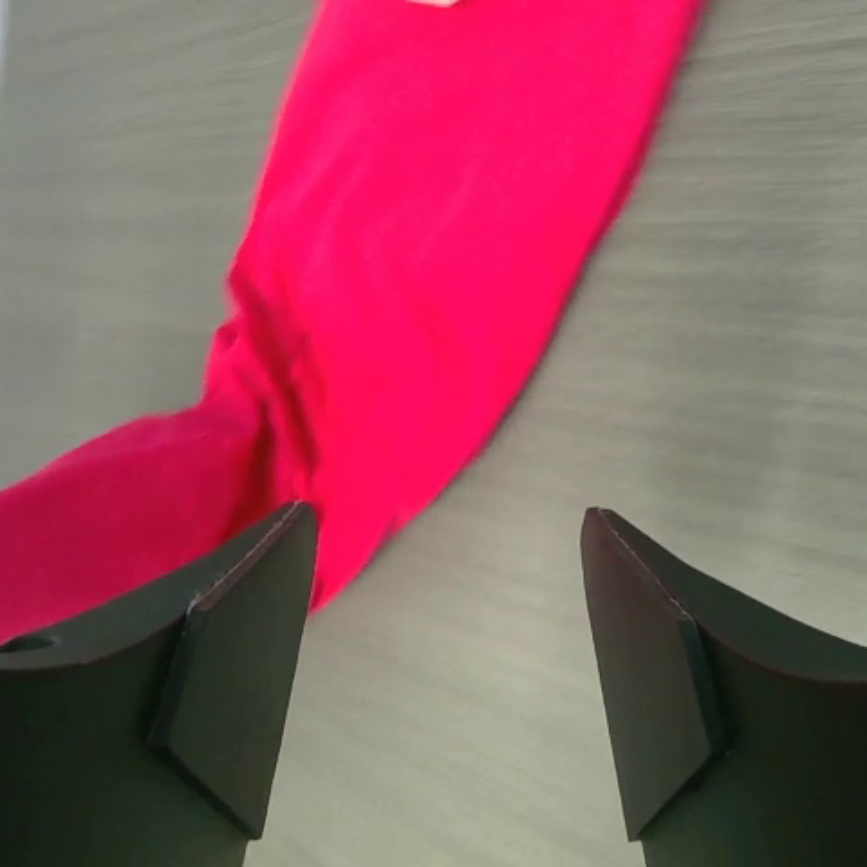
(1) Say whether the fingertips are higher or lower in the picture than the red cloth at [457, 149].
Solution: lower
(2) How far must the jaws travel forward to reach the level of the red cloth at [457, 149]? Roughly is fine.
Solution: 24 centimetres
